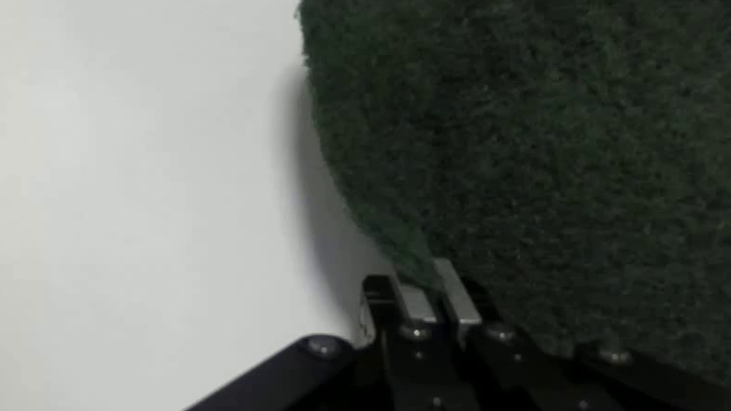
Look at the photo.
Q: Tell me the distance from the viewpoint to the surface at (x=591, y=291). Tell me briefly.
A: Maybe 17.3 centimeters.
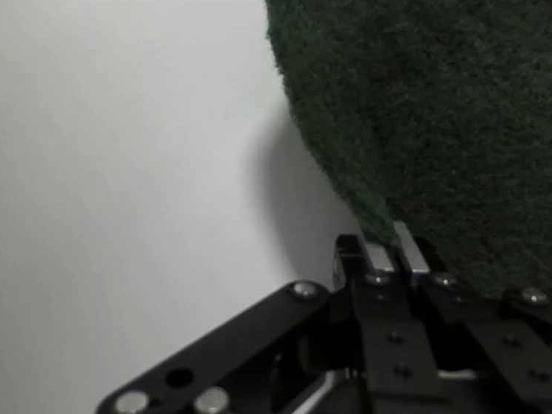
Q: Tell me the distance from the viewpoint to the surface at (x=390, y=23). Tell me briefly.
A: Maybe 16.3 centimeters.
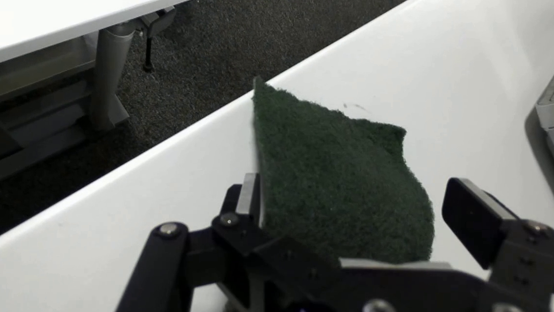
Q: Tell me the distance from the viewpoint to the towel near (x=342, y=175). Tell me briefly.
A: Maybe 17.3 centimeters.
